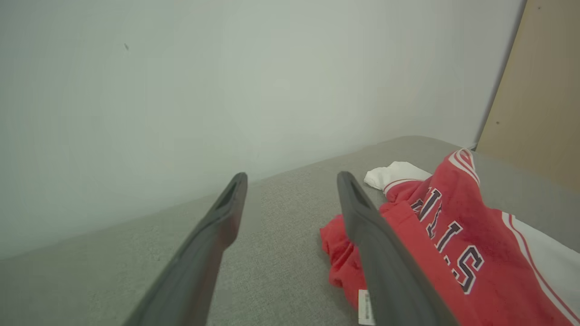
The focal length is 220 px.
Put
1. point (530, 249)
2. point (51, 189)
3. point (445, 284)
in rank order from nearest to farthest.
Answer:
point (445, 284) < point (530, 249) < point (51, 189)

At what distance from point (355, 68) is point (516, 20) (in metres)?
0.97

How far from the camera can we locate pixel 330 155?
2.250 ft

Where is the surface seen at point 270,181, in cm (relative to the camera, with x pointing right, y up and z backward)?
(-3.9, -1.8, -42.2)

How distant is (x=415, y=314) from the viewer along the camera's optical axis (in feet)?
0.18

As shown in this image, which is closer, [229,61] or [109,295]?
[109,295]

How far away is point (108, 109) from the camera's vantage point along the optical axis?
38.0cm

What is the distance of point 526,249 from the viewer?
246 mm

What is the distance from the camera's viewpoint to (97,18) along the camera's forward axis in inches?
12.93

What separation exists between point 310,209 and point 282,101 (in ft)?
1.04

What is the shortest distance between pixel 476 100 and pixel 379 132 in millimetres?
664

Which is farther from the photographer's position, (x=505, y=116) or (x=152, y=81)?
(x=505, y=116)

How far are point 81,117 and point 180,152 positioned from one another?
173 millimetres

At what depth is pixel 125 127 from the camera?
402 mm

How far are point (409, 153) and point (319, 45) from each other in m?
0.35

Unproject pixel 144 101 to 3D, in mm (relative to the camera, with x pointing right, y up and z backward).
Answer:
(-276, 133, -402)

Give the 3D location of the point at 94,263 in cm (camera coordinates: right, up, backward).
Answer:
(-23.3, -10.9, -24.7)

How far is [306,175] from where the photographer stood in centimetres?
43.3

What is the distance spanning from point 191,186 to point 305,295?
39.2 cm

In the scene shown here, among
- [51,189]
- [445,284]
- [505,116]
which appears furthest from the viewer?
[505,116]

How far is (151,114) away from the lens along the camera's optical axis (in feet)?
1.36

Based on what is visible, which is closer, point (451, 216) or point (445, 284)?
point (445, 284)

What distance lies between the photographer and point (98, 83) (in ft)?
1.18
